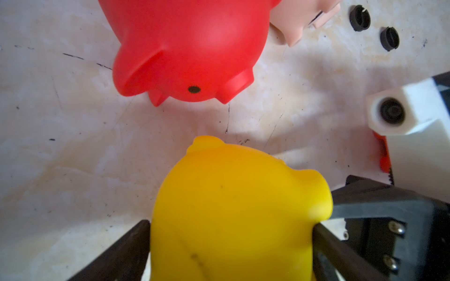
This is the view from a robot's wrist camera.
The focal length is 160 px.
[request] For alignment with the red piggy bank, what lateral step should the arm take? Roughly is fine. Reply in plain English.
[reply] Centering the tool tip on the red piggy bank calls for a sideways translation of 2 centimeters left.
